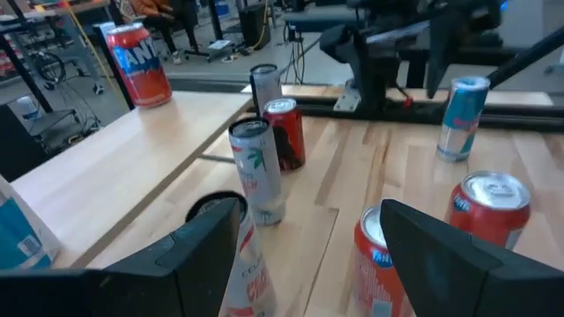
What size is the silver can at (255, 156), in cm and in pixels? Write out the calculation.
True size: about 16.0 cm
Endpoints: (246, 118), (273, 223)
Size in pixels = sqrt((273 - 246)^2 + (223 - 118)^2) = 108 px
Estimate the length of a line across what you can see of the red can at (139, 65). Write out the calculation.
True size: about 6.2 cm
Endpoints: (120, 73), (158, 58)
Size in pixels = sqrt((158 - 120)^2 + (73 - 58)^2) = 41 px
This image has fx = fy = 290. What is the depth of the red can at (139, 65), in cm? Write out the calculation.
Distance = focal length * true size / size in pixels = 290 * 6.2 / 41 = 43.9 cm
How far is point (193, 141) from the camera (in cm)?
37.0
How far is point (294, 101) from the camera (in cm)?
48.3
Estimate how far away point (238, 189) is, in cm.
50.8
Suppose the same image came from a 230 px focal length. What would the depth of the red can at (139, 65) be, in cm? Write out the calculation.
Distance = focal length * true size / size in pixels = 230 * 6.2 / 41 = 34.8 cm
